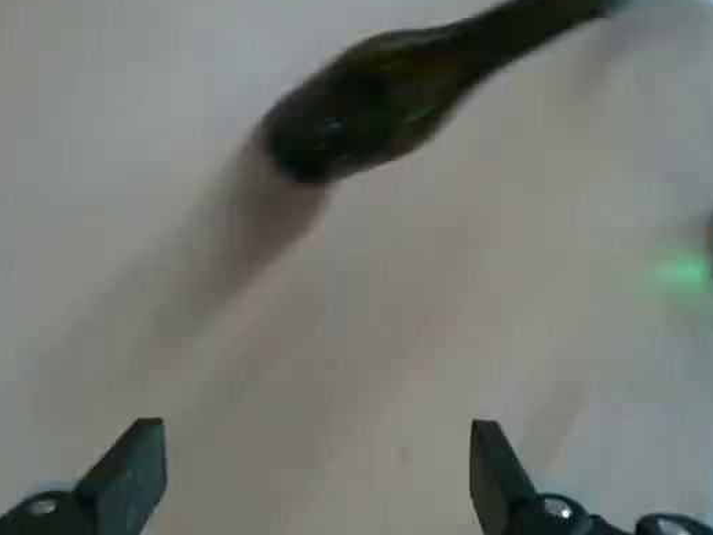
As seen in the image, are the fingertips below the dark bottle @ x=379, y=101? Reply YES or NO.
YES.

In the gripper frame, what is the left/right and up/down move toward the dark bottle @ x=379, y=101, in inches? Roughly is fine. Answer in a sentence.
To line the gripper up with the dark bottle @ x=379, y=101 in its own frame, it should move 1 in to the right and 5 in up.

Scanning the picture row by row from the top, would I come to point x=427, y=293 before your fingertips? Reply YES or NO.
YES.

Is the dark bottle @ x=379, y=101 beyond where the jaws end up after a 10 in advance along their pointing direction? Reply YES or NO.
NO

